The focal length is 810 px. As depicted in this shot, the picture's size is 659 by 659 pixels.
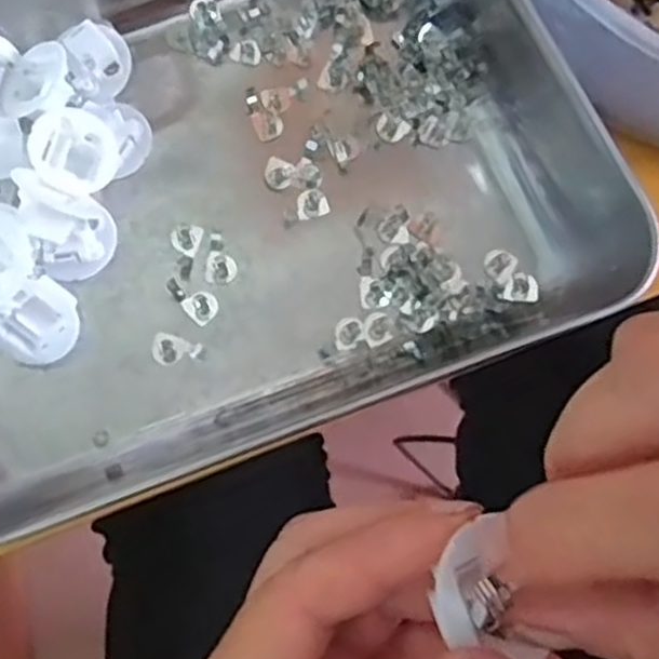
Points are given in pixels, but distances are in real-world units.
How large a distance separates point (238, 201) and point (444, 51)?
4.06 inches

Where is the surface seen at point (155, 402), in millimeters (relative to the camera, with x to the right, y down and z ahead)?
(-62, 26, 287)

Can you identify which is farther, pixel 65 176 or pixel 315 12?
pixel 315 12

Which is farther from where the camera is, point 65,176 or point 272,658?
point 65,176

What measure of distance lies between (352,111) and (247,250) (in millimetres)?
71

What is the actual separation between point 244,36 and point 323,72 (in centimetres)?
3.8

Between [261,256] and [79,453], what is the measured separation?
0.096 meters

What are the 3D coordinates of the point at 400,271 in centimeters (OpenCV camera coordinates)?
(2.6, -2.2, 30.4)

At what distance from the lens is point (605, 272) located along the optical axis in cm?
28.7

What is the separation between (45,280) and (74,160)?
0.050 metres

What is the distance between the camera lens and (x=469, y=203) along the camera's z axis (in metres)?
0.318

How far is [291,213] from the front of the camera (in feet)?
1.009

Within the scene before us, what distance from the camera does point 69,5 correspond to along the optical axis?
0.310 meters

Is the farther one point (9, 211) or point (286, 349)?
point (286, 349)

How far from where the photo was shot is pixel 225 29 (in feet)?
1.056

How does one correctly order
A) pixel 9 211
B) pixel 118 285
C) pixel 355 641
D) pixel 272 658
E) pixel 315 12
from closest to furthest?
pixel 272 658 < pixel 355 641 < pixel 9 211 < pixel 118 285 < pixel 315 12

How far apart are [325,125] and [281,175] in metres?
0.027

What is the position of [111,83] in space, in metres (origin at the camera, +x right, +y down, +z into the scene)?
(-0.087, -0.098, 0.309)

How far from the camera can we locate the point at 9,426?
278 mm

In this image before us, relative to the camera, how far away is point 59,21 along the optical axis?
0.307 m

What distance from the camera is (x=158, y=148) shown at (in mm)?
310

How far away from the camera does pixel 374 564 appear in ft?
0.607

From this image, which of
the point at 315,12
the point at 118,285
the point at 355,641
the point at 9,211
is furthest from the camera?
the point at 315,12
